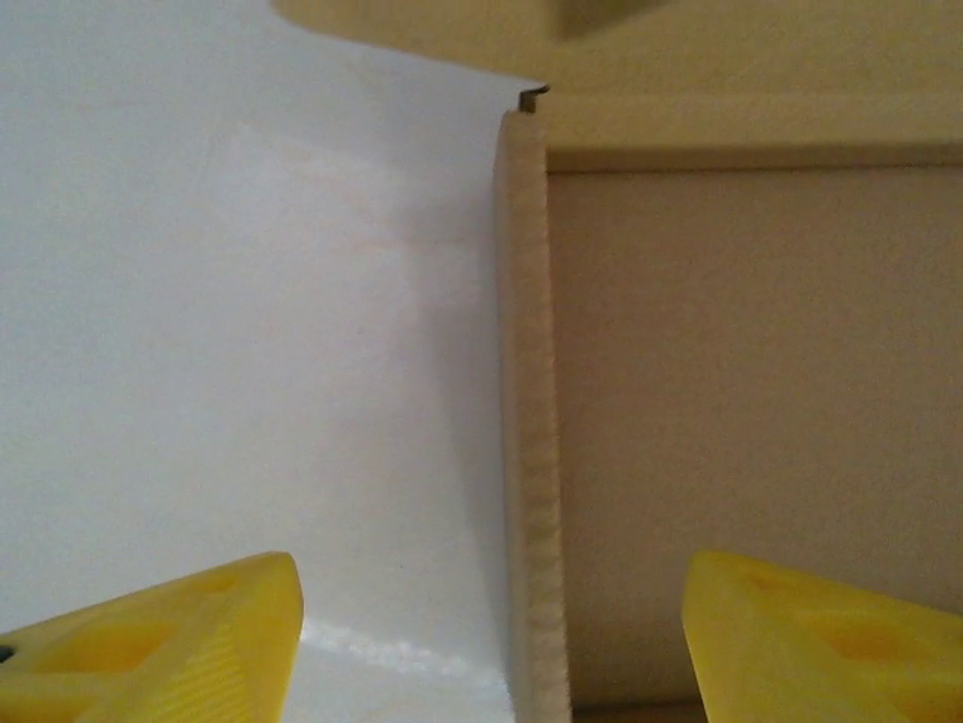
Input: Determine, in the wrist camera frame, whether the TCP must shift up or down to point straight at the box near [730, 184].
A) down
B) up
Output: B
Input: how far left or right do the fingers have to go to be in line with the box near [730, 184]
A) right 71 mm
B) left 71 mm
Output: A
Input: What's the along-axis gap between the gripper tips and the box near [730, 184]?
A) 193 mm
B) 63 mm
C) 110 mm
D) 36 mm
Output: C
